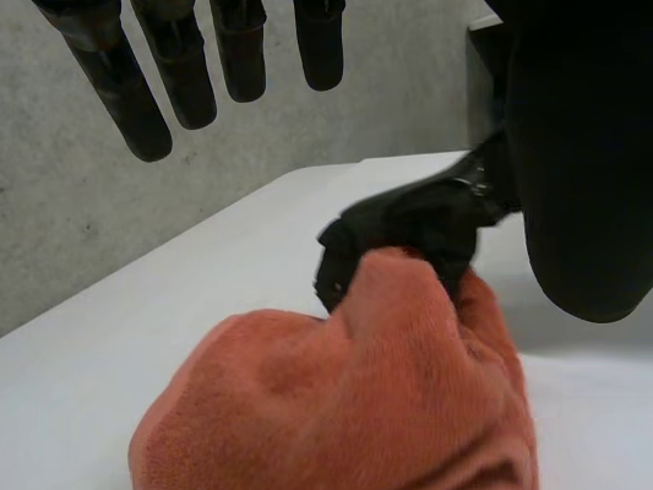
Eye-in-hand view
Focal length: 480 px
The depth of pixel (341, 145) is 113.4 centimeters.
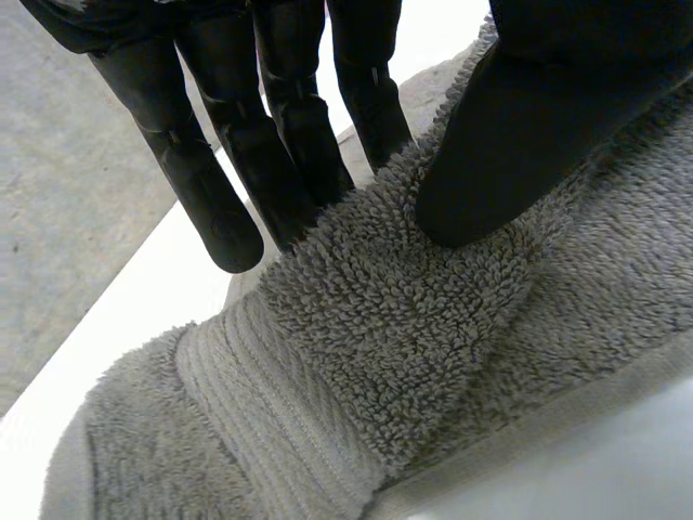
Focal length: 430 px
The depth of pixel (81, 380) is 35.2 centimeters.
